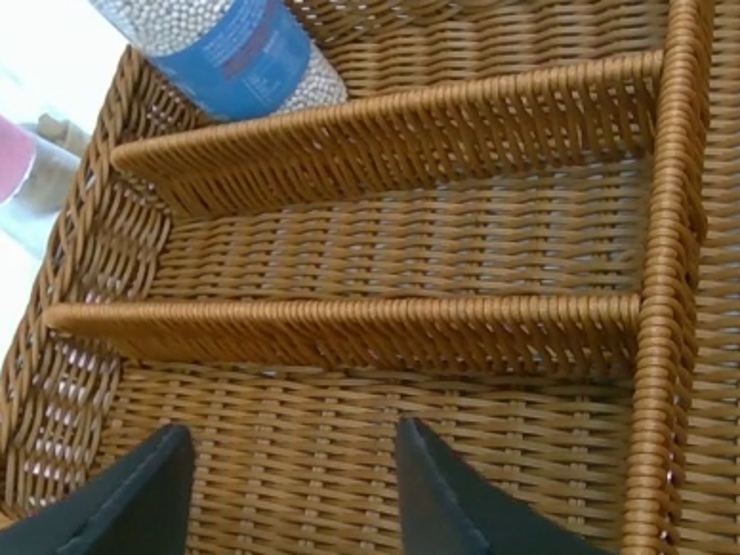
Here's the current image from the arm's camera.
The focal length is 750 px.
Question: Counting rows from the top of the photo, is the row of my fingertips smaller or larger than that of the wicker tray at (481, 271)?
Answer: Larger.

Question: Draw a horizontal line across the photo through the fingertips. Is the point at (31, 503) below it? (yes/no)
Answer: Yes.

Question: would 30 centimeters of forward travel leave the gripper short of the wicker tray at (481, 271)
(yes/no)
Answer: no

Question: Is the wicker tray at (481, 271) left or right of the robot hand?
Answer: Right.

